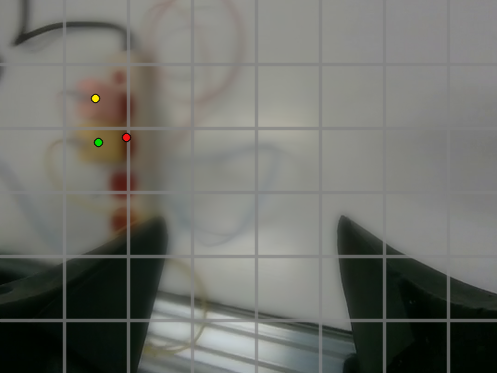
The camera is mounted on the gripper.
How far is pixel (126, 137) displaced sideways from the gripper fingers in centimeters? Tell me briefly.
Probably 15.5 cm left.
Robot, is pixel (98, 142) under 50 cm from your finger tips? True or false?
True
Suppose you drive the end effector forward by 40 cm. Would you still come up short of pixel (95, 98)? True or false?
False
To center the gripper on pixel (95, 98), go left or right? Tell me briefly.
Should be left.
